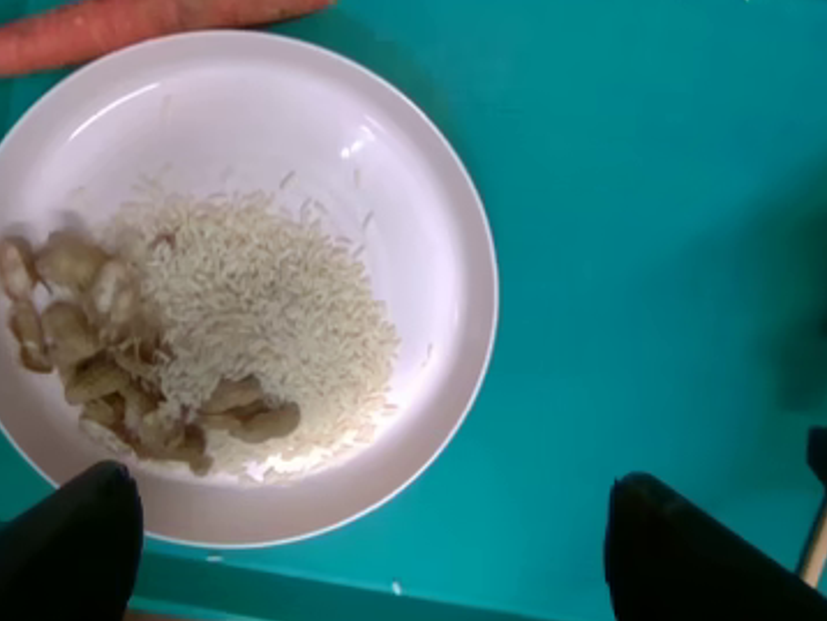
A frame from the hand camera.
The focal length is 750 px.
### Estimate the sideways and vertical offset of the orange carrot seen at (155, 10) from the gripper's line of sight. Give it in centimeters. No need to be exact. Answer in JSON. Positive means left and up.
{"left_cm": 7, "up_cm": 3}

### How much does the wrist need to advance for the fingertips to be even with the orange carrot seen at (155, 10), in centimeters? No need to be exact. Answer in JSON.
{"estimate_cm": 17}

